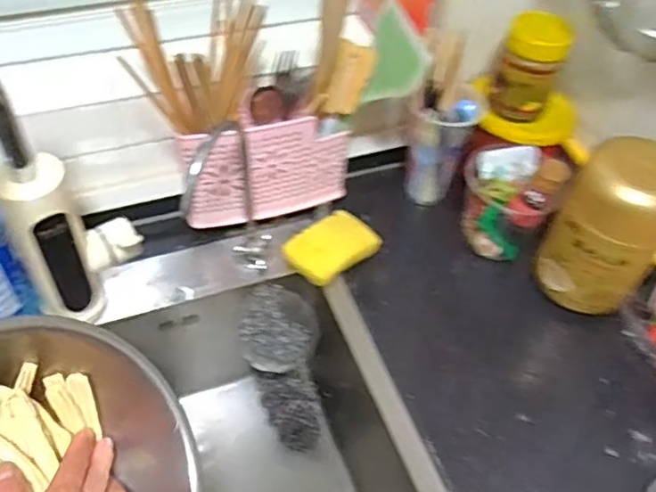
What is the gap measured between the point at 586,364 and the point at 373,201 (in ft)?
1.144

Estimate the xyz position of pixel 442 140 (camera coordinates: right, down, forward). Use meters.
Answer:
(0.133, -0.122, 0.735)

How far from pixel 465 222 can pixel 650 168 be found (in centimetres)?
22.9

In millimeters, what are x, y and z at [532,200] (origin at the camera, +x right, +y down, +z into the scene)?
(228, -51, 707)

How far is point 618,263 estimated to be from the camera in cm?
64.9

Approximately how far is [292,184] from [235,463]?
0.340 m

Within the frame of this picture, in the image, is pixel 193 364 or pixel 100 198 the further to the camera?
pixel 193 364

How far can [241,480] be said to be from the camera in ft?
2.475

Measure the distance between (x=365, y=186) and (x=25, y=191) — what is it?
0.431 m

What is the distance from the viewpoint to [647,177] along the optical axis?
612mm

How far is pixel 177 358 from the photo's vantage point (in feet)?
2.659

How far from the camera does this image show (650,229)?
2.053 feet

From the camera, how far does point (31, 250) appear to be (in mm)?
570

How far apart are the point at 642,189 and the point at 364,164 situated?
1.111 ft

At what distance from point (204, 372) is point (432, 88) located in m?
0.461

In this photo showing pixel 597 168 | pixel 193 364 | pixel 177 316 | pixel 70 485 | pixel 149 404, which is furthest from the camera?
pixel 193 364

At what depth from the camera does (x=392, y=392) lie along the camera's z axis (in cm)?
64.7

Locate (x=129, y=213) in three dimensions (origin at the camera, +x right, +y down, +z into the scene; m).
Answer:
(-0.236, -0.039, 0.756)

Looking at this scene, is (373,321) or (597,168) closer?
(597,168)

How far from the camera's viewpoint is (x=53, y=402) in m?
0.512

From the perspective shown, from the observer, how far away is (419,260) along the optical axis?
838 mm

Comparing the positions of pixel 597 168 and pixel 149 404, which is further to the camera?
pixel 597 168

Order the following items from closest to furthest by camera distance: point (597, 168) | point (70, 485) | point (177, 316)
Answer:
point (70, 485) → point (597, 168) → point (177, 316)
